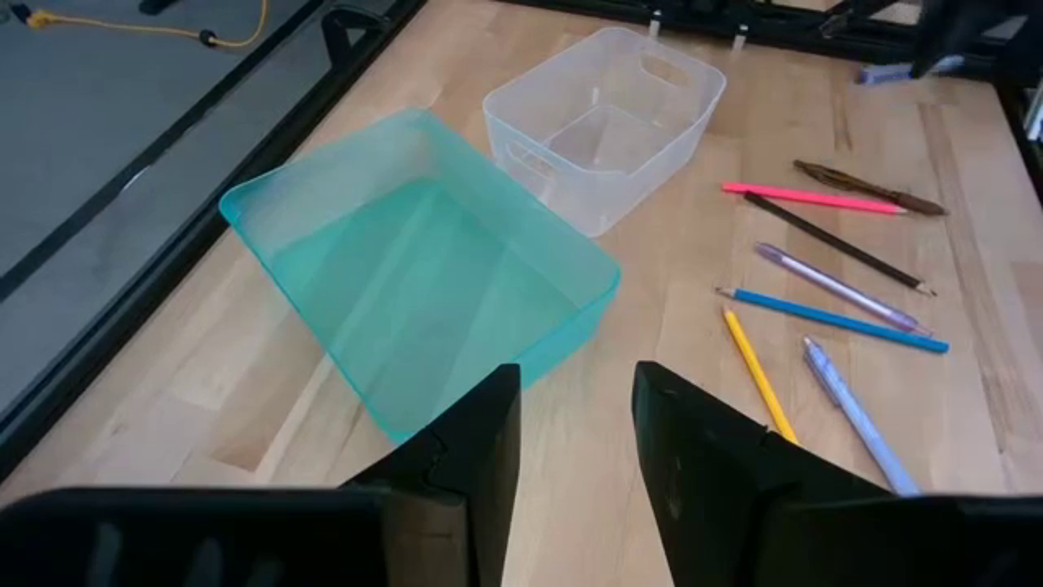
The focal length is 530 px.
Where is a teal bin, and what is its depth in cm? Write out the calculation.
Position in the image: (444, 284)
Edge pixels: (316, 335), (519, 184)
Size in pixels = sqrt((519 - 316)^2 + (335 - 184)^2) = 253 px
Physical size ≈ 19.3 cm
Distance = focal length * physical size / size in pixels = 530 * 19.3 / 253 = 40.4 cm
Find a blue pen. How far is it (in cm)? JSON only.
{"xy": [827, 380], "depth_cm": 38.0}
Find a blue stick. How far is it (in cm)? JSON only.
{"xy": [776, 304], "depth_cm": 41.9}
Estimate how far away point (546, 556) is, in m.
0.313
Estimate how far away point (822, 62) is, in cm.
63.9
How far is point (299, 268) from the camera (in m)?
0.436
